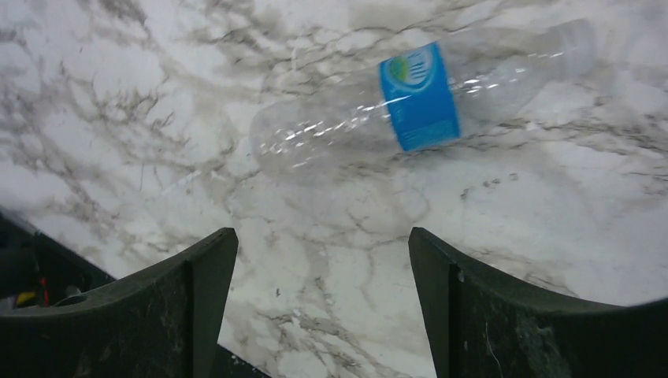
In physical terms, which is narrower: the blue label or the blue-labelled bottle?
blue label
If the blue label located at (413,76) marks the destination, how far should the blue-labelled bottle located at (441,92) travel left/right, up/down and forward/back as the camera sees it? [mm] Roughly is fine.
left: 15, then up: 11, then forward: 6
